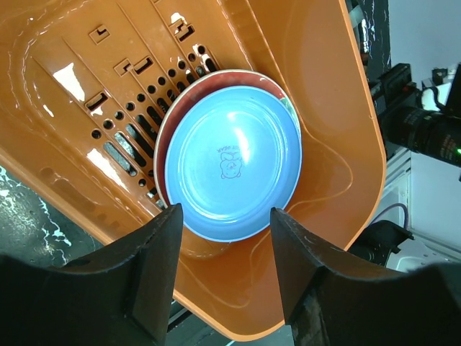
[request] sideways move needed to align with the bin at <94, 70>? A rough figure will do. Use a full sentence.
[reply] With respect to the gripper tips, the lateral displacement of the bin at <94, 70> is 0.14 m left.
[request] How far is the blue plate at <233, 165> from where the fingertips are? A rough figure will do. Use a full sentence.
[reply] The gap between the jaw tips and the blue plate at <233, 165> is about 0.23 m.
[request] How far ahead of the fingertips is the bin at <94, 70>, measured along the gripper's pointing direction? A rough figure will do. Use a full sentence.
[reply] The forward offset of the bin at <94, 70> from the gripper's fingertips along the approach axis is 0.18 m.
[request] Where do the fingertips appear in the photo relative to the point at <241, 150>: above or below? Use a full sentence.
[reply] The fingertips appear below the point at <241, 150> in the photo.
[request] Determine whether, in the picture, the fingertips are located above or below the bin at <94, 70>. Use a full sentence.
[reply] In the picture, the fingertips are below the bin at <94, 70>.
